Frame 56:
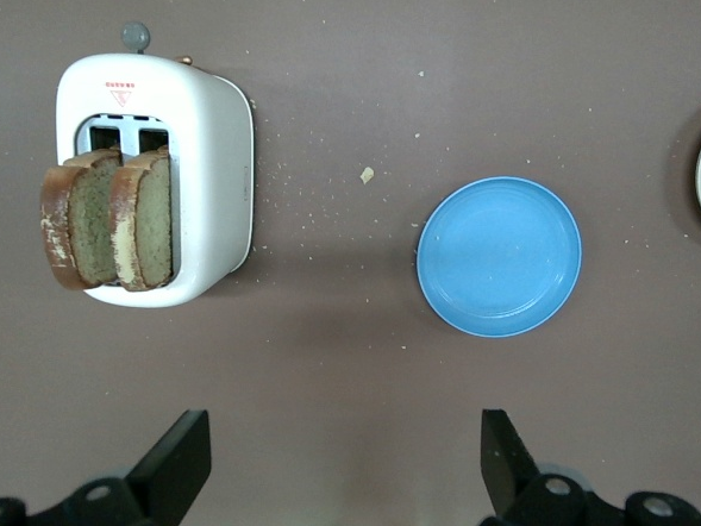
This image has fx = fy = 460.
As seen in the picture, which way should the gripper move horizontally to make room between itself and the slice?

Right.

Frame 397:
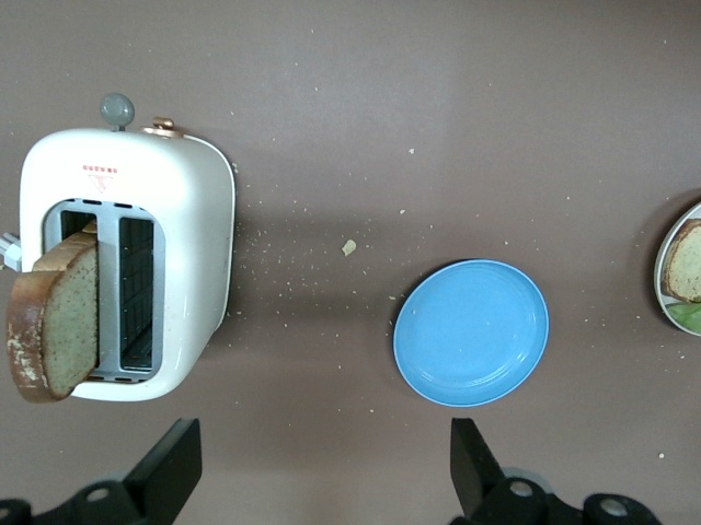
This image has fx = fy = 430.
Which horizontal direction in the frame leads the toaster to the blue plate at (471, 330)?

Right.

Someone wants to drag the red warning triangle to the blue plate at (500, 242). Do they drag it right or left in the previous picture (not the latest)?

Right.

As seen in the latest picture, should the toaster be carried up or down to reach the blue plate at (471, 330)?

Down.

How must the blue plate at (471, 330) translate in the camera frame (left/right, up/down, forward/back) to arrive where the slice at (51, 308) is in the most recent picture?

34.3 cm to the left; 5.5 cm up; 27.3 cm back.

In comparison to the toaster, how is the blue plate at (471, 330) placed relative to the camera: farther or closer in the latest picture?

Farther.

